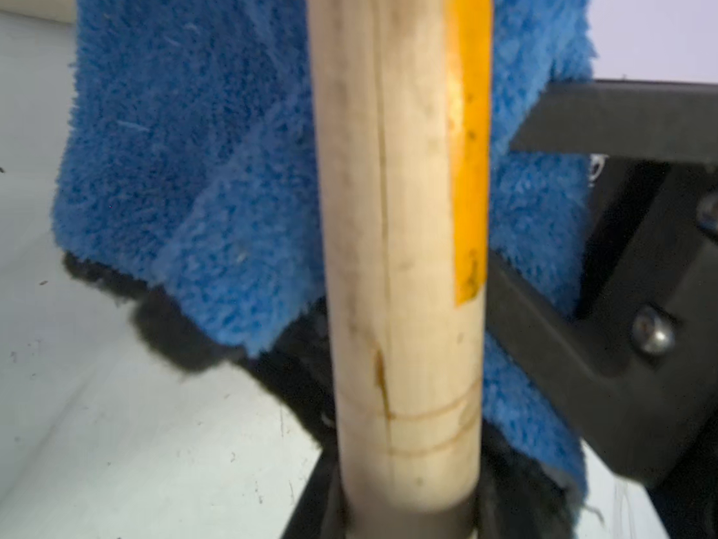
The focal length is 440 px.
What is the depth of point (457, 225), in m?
0.062
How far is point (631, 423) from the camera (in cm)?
7.2
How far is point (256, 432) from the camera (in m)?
0.205
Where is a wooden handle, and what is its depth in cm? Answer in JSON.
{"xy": [397, 163], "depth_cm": 5.6}
